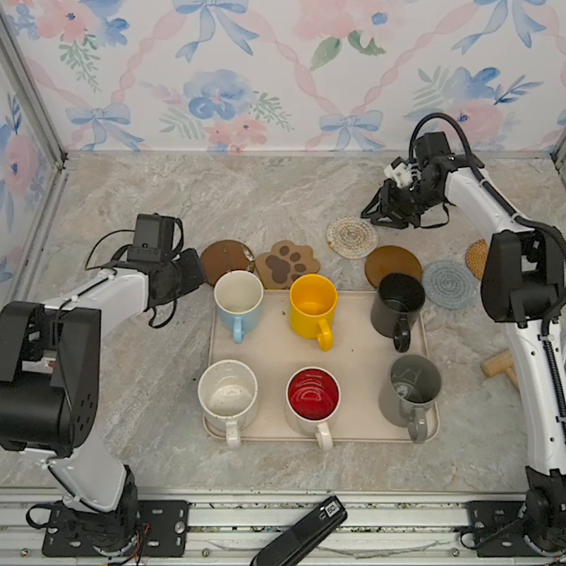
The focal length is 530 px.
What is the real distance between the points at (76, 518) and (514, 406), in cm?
67.7
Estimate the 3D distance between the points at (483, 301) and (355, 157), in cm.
54.5
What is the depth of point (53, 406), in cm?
47.1
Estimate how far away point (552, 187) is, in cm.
117.7
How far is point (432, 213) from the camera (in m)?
1.126
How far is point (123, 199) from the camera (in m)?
1.148
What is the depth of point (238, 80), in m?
1.114
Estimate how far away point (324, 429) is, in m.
0.781
